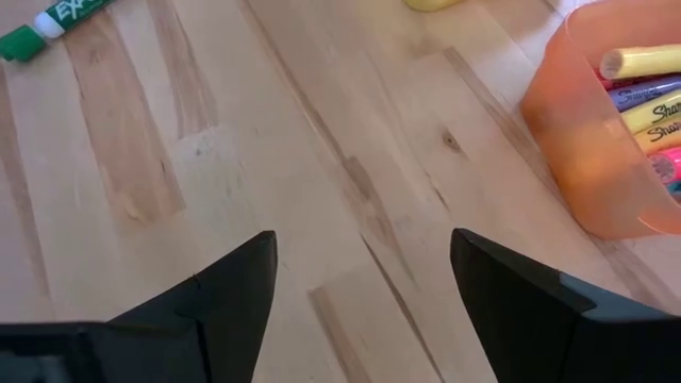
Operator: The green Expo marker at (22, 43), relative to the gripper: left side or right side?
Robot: Hmm, left.
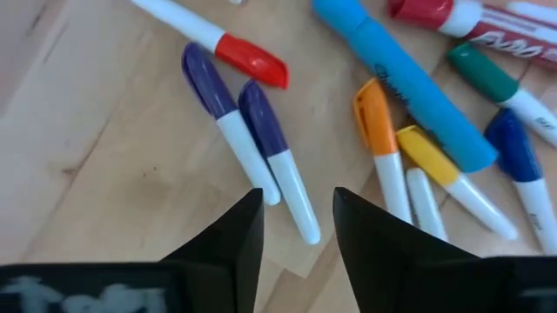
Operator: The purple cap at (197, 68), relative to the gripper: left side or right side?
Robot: Hmm, left.
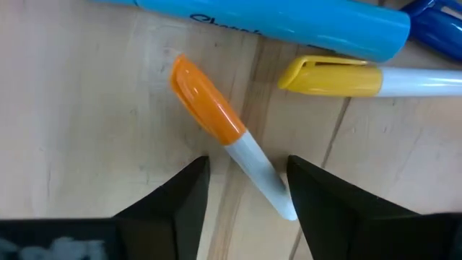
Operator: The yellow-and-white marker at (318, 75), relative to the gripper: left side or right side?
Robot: Hmm, right.
